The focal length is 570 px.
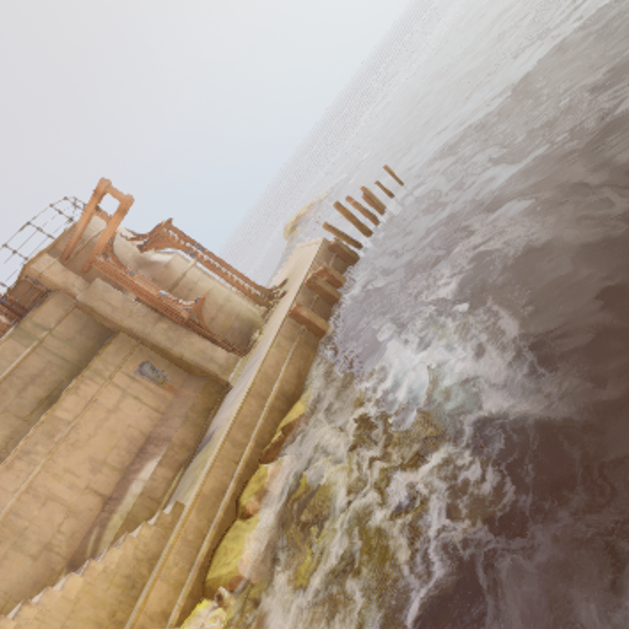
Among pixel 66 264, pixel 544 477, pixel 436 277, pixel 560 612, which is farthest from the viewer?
pixel 66 264

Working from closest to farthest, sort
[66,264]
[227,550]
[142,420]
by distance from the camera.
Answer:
1. [227,550]
2. [142,420]
3. [66,264]

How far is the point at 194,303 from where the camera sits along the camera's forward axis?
18.9 metres

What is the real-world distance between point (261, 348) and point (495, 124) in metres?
12.0

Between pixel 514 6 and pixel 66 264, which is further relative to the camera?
pixel 514 6

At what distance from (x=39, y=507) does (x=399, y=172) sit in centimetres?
2324

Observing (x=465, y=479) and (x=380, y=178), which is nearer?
(x=465, y=479)

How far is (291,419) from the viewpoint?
15.9 metres

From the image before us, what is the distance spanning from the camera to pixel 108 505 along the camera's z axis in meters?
15.7

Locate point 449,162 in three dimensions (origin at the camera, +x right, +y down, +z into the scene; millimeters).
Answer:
(5732, -6486, 22958)

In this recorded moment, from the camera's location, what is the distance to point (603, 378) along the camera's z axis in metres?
7.59

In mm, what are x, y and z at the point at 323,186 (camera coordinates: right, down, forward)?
(1261, -15332, 66733)

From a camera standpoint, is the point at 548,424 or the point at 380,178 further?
the point at 380,178

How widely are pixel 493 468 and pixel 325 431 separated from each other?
8.06 m

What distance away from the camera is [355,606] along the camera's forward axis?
9.09 metres

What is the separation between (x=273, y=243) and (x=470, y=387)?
66.8m

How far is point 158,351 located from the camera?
61.5ft

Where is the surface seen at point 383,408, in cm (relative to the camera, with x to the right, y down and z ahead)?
(161, 205, 1285)

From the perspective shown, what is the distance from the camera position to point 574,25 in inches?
757

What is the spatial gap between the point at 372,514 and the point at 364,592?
1383mm

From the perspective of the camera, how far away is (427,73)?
4952 centimetres

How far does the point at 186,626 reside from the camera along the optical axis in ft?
39.6

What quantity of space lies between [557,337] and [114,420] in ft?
41.3
